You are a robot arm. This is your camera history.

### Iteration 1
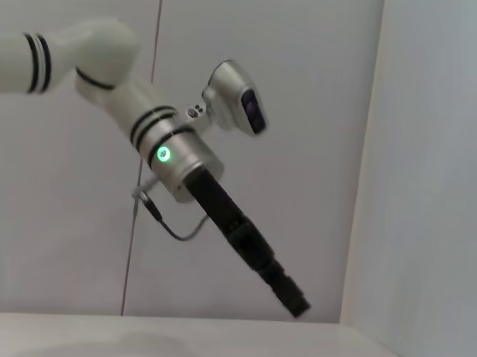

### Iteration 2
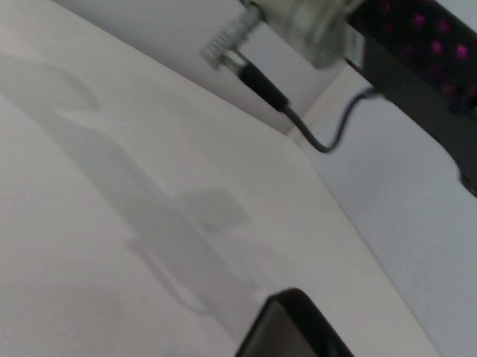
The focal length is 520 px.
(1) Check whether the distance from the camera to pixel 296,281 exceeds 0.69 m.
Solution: No
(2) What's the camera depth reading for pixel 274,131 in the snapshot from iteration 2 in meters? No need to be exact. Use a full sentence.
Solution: Pixel 274,131 in the snapshot from iteration 2 appears at a camera distance of 0.70 m.
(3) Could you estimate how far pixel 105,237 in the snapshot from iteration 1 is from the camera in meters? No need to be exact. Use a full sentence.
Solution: The distance from the camera to pixel 105,237 in the snapshot from iteration 1 is 0.73 m.
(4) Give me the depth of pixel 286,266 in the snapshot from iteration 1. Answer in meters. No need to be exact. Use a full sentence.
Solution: Relative to the camera, pixel 286,266 in the snapshot from iteration 1 sits at a depth of 0.84 m.
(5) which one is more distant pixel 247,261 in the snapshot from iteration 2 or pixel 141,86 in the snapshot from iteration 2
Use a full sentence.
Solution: Comparing pixel 247,261 in the snapshot from iteration 2 with pixel 141,86 in the snapshot from iteration 2, the object at greater depth is pixel 141,86 in the snapshot from iteration 2.
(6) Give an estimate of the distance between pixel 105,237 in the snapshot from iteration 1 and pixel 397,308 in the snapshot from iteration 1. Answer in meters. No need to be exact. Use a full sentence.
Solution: The estimated distance from pixel 397,308 in the snapshot from iteration 1 to pixel 105,237 in the snapshot from iteration 1 is 0.43 m.
